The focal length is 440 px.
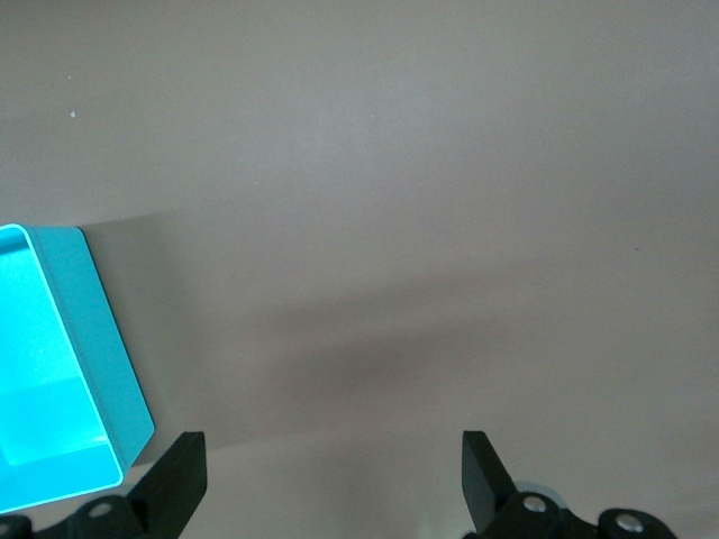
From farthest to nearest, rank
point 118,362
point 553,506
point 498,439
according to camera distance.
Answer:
point 498,439 > point 118,362 > point 553,506

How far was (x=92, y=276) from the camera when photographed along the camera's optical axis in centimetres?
55.6

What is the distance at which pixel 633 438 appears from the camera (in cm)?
60.4

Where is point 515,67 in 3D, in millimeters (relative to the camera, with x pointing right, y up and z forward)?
(179, 243, 509)

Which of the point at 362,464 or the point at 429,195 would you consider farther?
the point at 362,464

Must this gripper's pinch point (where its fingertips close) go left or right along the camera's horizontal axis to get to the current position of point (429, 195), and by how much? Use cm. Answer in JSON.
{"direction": "right", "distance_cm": 9.3}

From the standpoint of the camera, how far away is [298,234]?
1.811 ft

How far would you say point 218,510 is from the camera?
63.7 cm

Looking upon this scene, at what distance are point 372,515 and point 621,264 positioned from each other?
19.40 inches

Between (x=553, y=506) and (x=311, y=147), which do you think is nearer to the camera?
(x=553, y=506)

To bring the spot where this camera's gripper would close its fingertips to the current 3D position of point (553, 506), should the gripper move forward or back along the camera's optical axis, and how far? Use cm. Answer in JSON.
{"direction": "back", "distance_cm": 6.2}

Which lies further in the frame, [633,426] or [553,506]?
[633,426]

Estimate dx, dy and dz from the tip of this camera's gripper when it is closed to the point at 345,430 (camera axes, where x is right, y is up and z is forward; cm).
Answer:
(-1.4, -15.6, 44.2)

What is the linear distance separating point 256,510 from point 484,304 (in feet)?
1.462

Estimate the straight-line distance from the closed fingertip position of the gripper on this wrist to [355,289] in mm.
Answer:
404

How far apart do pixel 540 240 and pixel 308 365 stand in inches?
13.54

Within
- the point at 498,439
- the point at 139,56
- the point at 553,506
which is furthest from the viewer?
the point at 498,439

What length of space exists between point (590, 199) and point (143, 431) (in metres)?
0.658

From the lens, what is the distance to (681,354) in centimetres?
57.8

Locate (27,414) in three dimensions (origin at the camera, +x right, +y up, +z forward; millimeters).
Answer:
(-472, -198, 607)

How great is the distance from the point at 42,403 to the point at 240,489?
30.3 centimetres

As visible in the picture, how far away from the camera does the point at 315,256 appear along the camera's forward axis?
557mm

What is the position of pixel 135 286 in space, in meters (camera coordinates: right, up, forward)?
(-0.299, -0.016, 0.569)

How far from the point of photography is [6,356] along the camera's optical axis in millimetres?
589

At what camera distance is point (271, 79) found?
0.515 metres

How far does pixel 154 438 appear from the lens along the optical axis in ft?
2.017

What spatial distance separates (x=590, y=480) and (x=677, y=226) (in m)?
0.371
